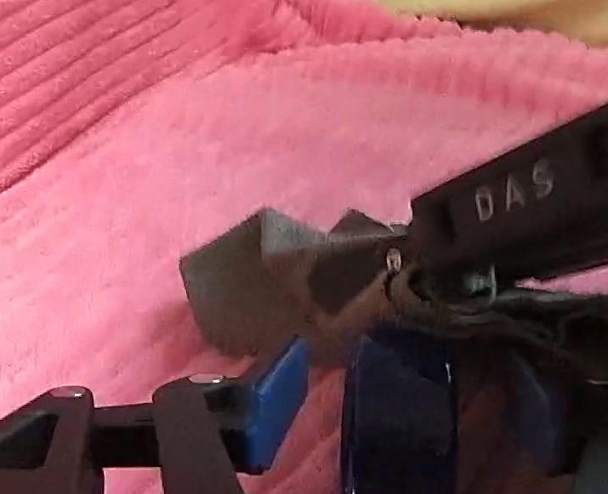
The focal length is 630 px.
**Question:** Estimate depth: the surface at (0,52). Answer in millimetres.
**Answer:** 375 millimetres from the camera.

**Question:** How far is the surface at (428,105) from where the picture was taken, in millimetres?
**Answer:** It's roughly 387 millimetres from the lens.

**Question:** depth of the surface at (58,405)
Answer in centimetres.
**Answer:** Roughly 9.8 centimetres.

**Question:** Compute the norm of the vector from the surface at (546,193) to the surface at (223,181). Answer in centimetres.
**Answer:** Best guess: 26.7 centimetres.

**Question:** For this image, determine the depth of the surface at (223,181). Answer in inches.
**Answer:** It's about 14.1 inches away.

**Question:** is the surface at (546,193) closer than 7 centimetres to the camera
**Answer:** No.

